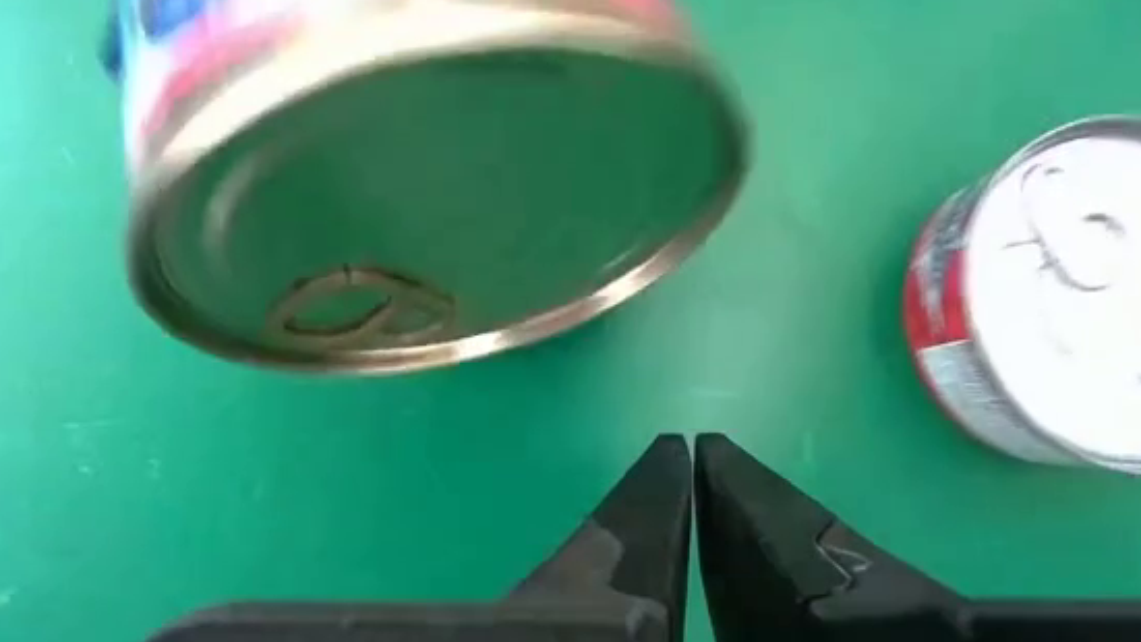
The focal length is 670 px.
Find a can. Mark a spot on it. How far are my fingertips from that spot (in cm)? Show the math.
Where the fingertips would meet: pixel (693, 461), depth ≈ 11.0 cm
Can: pixel (1096, 286), depth ≈ 15.7 cm
Forward = object depth - fingertip depth = 15.7 - 11.0 = 4.7 cm
Right of the fingertips ≈ 10.0 cm
Down from the fingertips ≈ -3.3 cm
Distance = √(forward² + right² + down²) = √(4.7² + 10.0² + (-3.3)²) = 11.5 cm
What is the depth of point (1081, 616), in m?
0.035
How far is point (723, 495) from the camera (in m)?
0.082
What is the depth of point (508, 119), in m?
0.078
